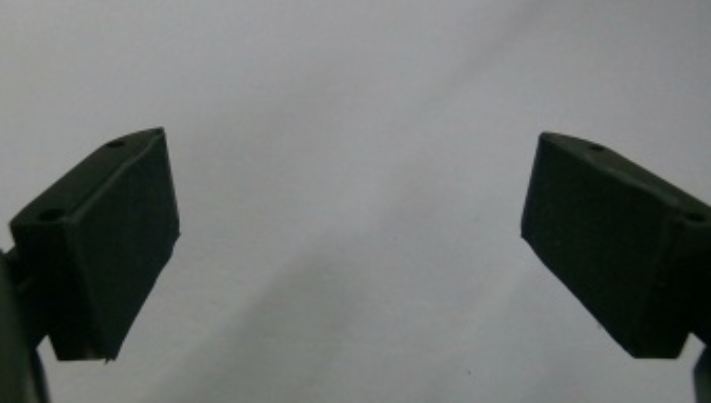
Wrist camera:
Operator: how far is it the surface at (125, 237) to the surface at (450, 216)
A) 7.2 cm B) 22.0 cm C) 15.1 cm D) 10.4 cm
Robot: D
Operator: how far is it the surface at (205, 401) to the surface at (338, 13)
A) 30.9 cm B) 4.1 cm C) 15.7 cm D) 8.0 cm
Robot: C
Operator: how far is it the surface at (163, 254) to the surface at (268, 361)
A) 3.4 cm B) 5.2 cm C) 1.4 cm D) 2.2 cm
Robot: B
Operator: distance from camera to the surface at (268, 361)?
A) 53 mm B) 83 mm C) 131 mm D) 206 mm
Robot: C
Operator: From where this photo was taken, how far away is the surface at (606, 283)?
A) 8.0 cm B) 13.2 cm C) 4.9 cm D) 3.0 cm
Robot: A
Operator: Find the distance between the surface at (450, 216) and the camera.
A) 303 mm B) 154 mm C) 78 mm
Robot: B
